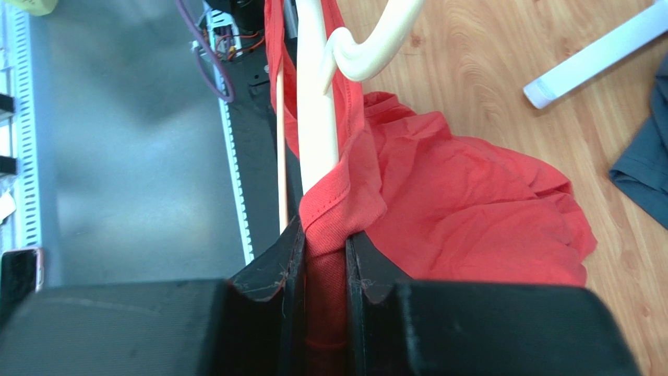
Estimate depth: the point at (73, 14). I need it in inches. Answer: 22.2
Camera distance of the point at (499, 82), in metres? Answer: 0.384
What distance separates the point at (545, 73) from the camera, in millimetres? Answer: 354
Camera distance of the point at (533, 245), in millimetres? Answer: 285
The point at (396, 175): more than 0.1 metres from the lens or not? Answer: Yes.
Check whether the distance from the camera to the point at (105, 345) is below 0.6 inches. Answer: No.
